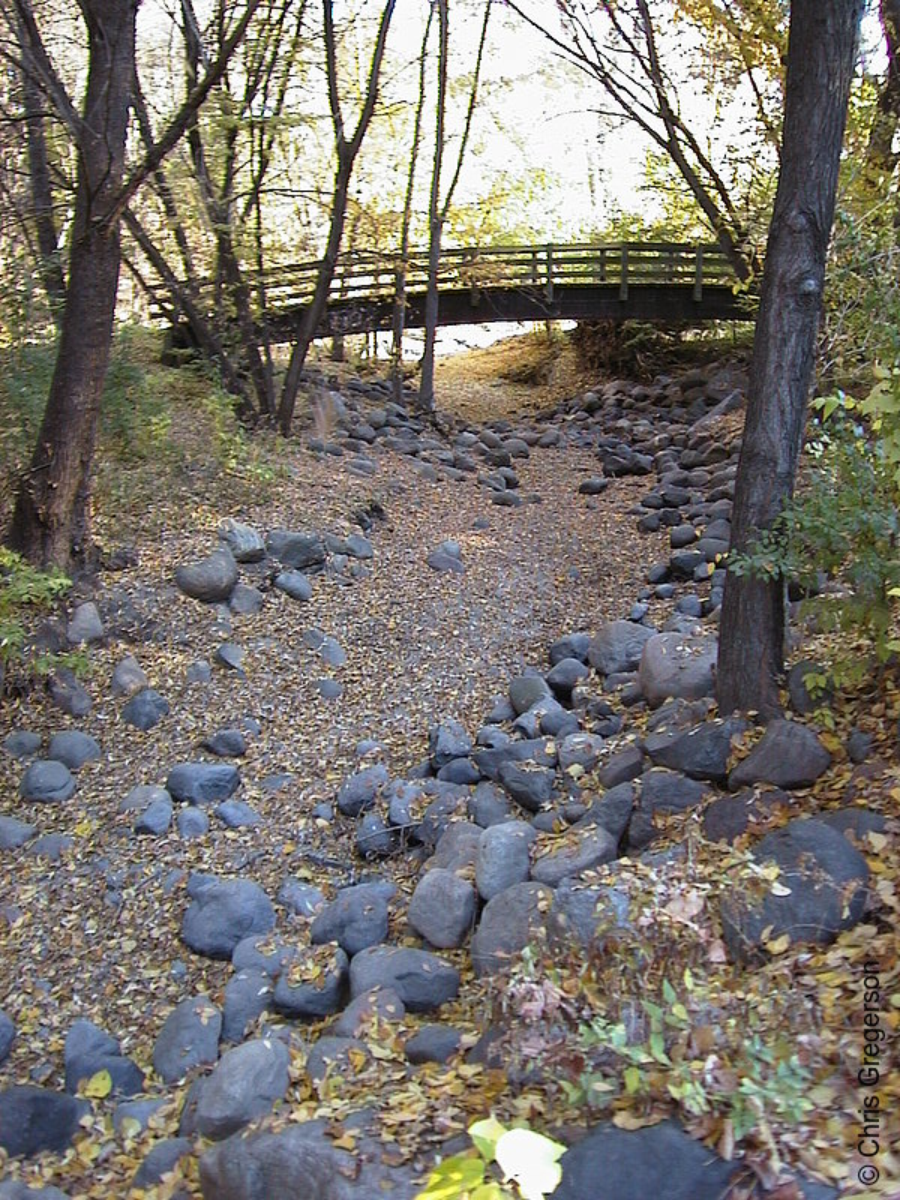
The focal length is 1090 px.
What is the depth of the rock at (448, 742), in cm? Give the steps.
Edges: (430, 755), (470, 737)
Physical size ≈ 21.3 cm
Size in pixels = √((470 - 430)² + (755 - 737)²) = 44 px
Distance = focal length × physical size / size in pixels = 1090 × 21.3 / 44 = 527.7 cm
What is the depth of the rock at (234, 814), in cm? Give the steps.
Edges: (215, 815), (259, 815)
Physical size ≈ 19.4 cm
Size in pixels = 259 - 215 = 44 px
Distance = focal length × physical size / size in pixels = 1090 × 19.4 / 44 = 480.6 cm
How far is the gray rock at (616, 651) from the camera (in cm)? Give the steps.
Edges: (589, 645), (646, 645)
Physical size ≈ 31.2 cm
Size in pixels = 646 - 589 = 57 px
Distance = focal length × physical size / size in pixels = 1090 × 31.2 / 57 = 596.6 cm
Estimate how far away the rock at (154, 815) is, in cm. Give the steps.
Edges: (158, 796), (158, 836)
Physical size ≈ 17.4 cm
Size in pixels = 836 - 796 = 40 px
Distance = focal length × physical size / size in pixels = 1090 × 17.4 / 40 = 474.1 cm
